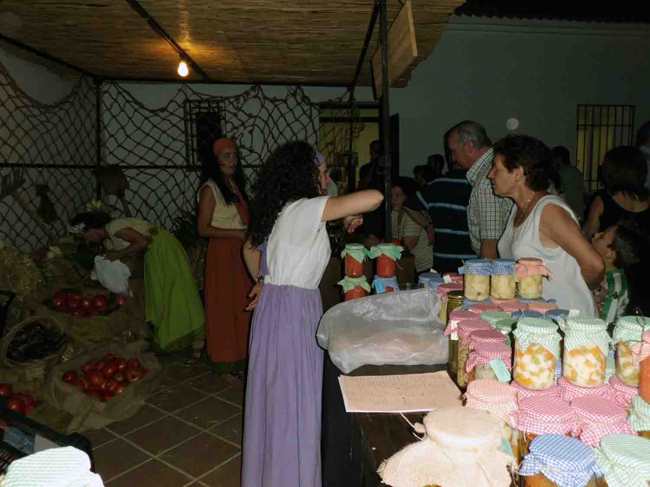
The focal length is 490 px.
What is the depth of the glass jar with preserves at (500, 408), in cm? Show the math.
Opposite edges: (464, 392), (517, 447)
True size ≈ 14.9 cm
Apparent size = √((517 − 464)² + (447 − 392)²) = 76 px
Distance = focal length × true size ÷ apparent size = 490 × 14.9 ÷ 76 = 96.1 cm
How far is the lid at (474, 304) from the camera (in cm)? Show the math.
Opposite edges: (462, 304), (492, 305)
True size ≈ 9.6 cm
Apparent size = √((492 − 462)² + (305 − 304)²) = 30 px
Distance = focal length × true size ÷ apparent size = 490 × 9.6 ÷ 30 = 156.8 cm
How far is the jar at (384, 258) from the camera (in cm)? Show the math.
Opposite edges: (386, 243), (387, 277)
True size ≈ 14.9 cm
Apparent size = √((387 − 386)² + (277 − 243)²) = 34 px
Distance = focal length × true size ÷ apparent size = 490 × 14.9 ÷ 34 = 214.7 cm
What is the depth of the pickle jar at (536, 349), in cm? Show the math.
Opposite edges: (537, 317), (536, 390)
True size ≈ 14.5 cm
Apparent size = √((537 − 536)² + (390 − 317)²) = 73 px
Distance = focal length × true size ÷ apparent size = 490 × 14.5 ÷ 73 = 97.3 cm
